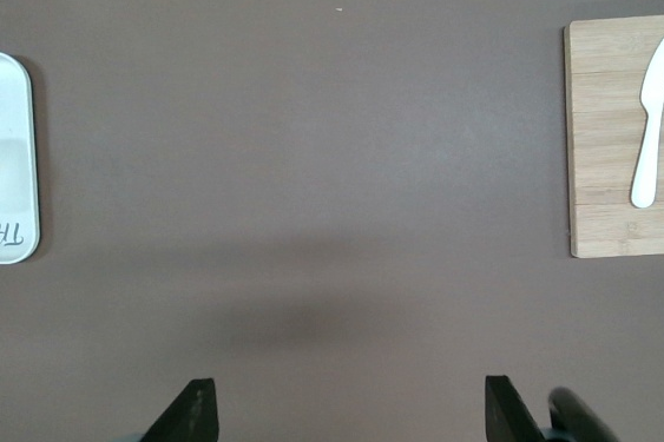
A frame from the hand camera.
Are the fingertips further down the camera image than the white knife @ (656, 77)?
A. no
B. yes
B.
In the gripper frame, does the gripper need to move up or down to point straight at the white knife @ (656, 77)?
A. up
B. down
A.
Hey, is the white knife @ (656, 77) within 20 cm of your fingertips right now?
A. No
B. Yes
A.
